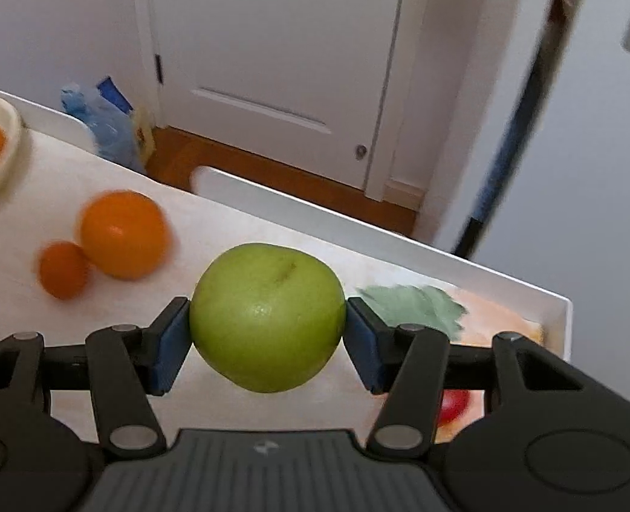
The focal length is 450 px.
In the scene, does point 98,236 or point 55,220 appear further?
point 55,220

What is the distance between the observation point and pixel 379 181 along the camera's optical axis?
54.02 inches

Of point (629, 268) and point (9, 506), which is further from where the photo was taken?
point (629, 268)

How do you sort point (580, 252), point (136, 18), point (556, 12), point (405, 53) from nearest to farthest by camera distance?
point (556, 12)
point (580, 252)
point (405, 53)
point (136, 18)

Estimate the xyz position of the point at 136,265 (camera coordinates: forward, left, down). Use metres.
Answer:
(0.261, 0.108, 0.008)

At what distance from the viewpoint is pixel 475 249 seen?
363 millimetres

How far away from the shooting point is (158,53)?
1.312 metres

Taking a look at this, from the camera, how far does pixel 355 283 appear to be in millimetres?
292

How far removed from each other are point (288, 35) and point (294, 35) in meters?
0.018

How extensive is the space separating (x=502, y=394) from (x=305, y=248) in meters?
0.234

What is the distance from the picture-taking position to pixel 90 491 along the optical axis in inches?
1.85

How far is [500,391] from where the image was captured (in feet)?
0.245

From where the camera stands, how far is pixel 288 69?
1.198m

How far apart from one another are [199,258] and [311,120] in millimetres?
1088

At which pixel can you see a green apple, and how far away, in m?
[268, 317], 0.117 m

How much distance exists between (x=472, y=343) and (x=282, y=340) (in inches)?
7.40

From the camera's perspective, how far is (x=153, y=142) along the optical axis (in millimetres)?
1476

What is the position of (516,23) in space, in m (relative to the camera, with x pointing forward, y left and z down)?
(0.221, -0.123, -0.130)
